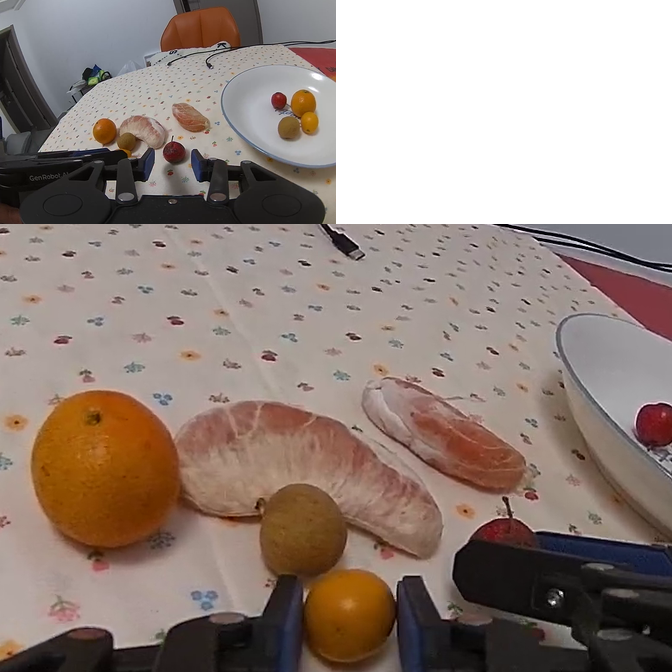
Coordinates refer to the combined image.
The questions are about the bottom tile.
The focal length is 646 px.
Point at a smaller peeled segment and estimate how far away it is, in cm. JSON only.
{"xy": [444, 444], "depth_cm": 24.0}
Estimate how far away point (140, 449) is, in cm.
15.7
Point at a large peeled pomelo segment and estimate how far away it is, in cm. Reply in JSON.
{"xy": [304, 472], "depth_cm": 19.7}
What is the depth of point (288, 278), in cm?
34.9
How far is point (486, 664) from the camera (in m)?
0.09
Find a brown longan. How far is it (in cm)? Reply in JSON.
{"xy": [301, 528], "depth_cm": 17.2}
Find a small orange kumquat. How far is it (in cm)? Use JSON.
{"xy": [349, 615], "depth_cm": 15.1}
